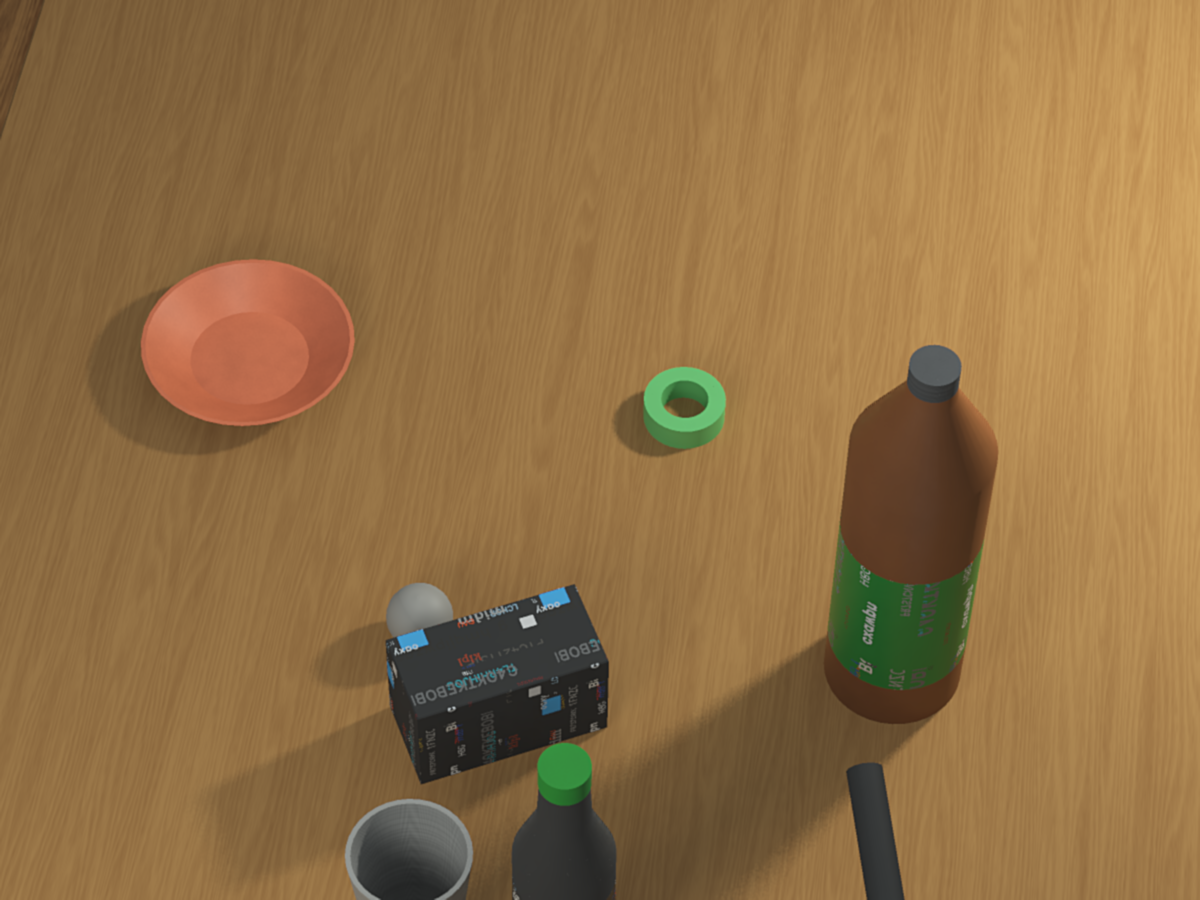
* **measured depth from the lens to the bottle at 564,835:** 1.94 m
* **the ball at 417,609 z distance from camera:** 2.20 m
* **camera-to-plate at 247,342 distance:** 2.38 m
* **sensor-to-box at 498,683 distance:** 2.13 m
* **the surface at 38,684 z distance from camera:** 2.21 m
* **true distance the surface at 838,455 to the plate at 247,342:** 0.41 m
